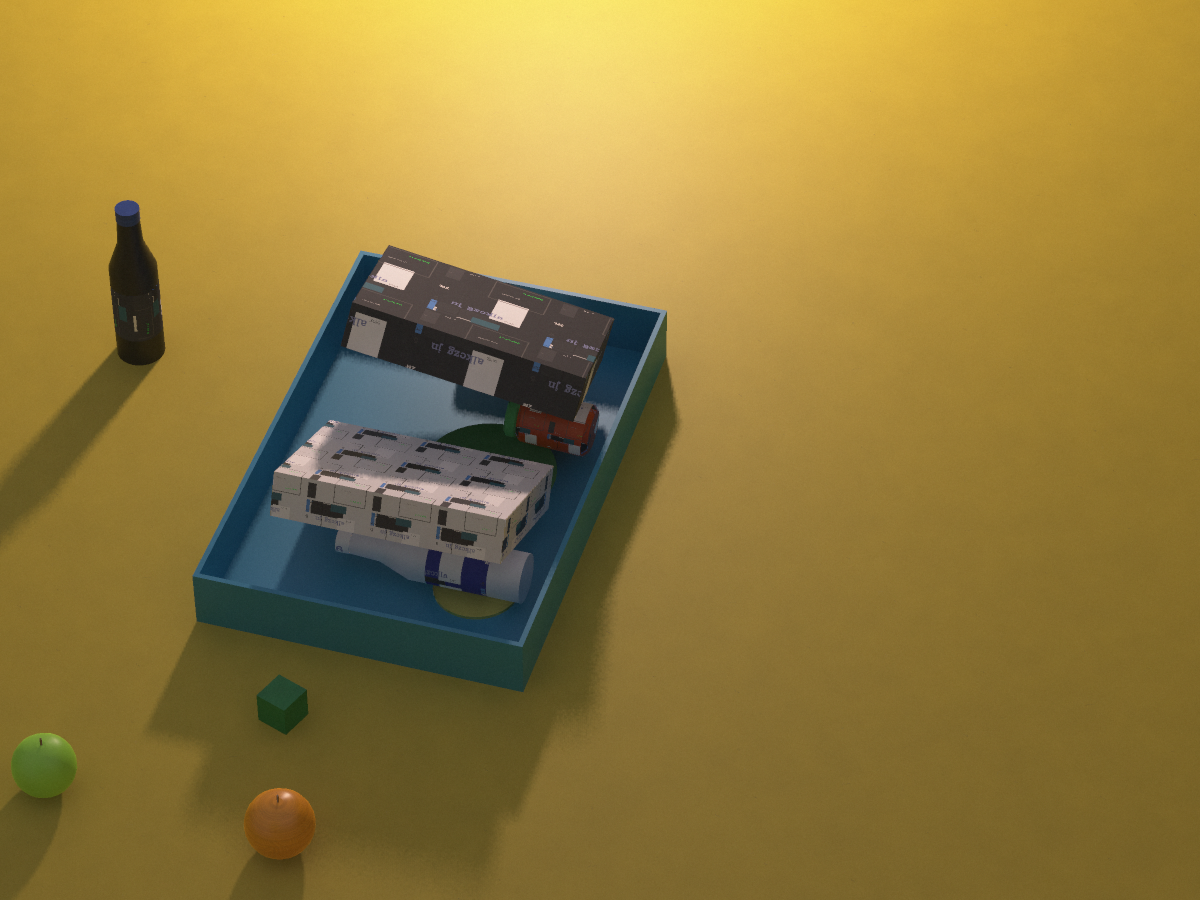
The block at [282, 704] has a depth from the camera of 4.8m.
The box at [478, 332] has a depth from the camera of 5.0m.
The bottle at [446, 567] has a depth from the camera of 4.9m.
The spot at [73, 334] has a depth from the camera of 5.3m.
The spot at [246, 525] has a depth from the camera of 5.0m.
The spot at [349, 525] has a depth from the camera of 4.9m.
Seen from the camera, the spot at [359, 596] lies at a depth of 5.0m.
